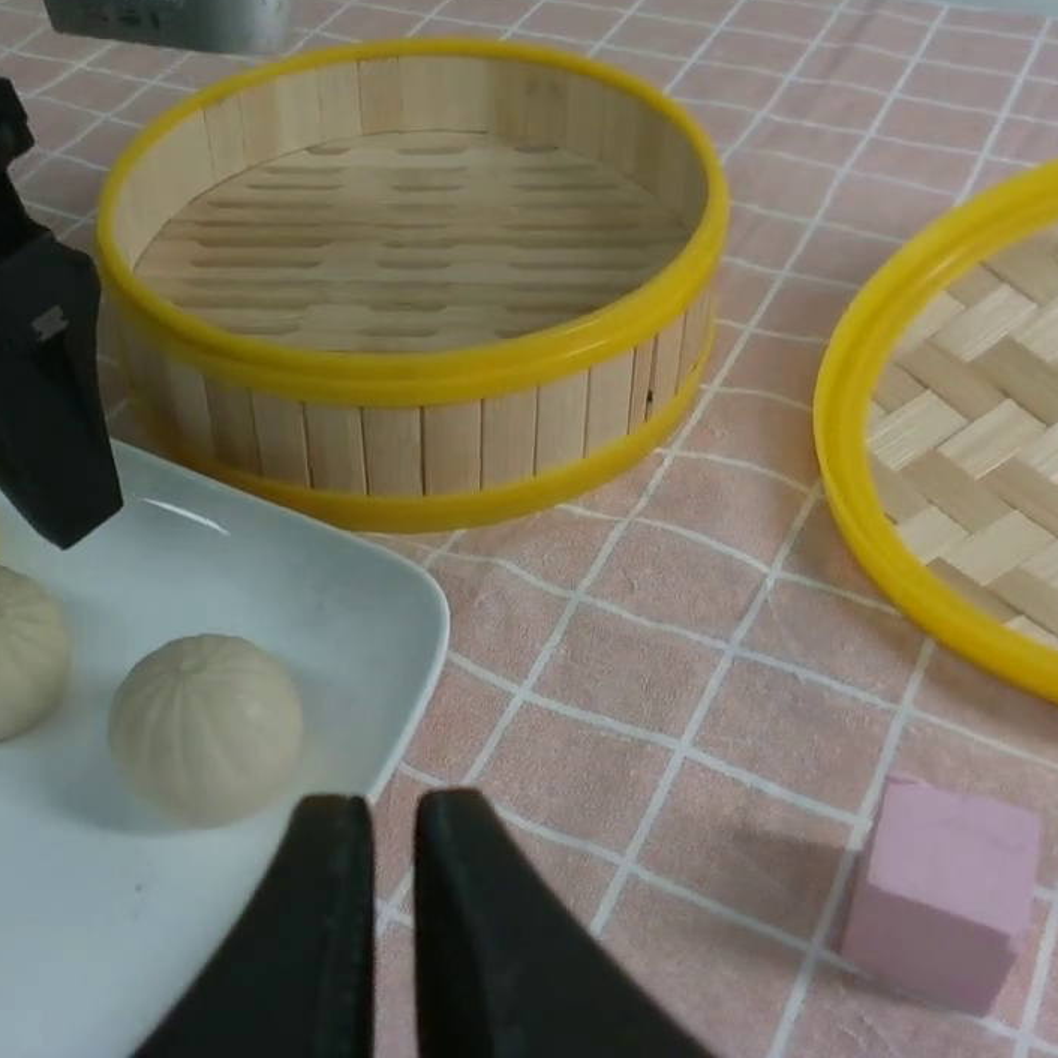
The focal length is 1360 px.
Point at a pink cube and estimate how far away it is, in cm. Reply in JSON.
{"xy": [952, 853], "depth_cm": 31.0}
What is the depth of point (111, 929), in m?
0.35
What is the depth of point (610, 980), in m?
0.08
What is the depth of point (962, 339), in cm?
46.4
